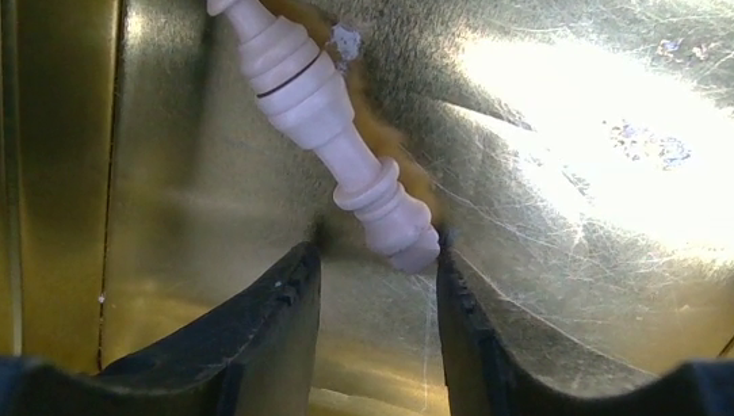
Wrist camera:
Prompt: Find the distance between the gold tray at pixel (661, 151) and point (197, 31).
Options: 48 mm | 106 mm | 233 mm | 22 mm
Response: 106 mm

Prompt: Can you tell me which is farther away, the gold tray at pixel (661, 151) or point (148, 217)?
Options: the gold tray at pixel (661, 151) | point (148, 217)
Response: point (148, 217)

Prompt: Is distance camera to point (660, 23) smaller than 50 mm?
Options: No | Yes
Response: No

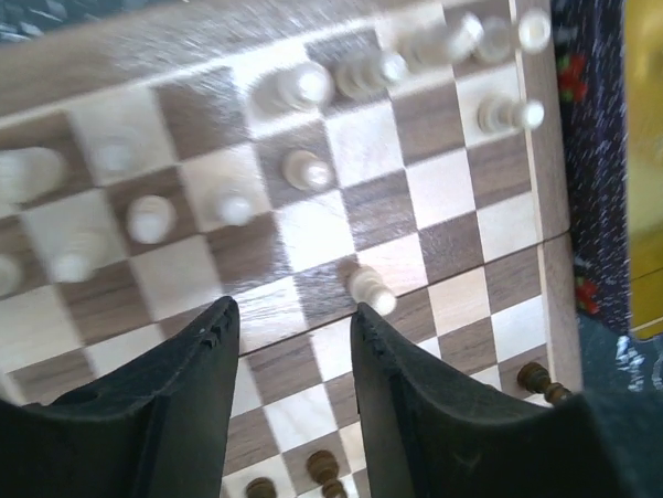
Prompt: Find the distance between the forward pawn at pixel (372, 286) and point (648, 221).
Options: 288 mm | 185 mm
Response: 185 mm

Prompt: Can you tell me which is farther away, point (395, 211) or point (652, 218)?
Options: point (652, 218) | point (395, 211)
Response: point (652, 218)

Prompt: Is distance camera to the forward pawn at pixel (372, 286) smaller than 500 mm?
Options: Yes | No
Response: Yes

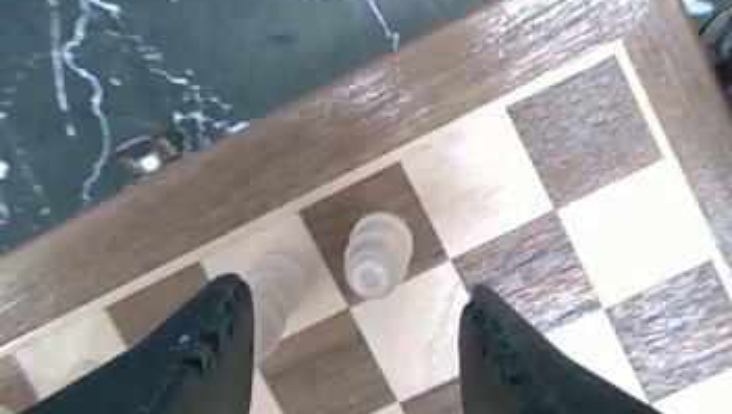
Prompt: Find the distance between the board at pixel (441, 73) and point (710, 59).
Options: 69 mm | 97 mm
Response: 69 mm

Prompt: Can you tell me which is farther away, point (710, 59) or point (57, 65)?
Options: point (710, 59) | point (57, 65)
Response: point (57, 65)

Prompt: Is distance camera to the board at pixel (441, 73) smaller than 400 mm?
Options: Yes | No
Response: Yes

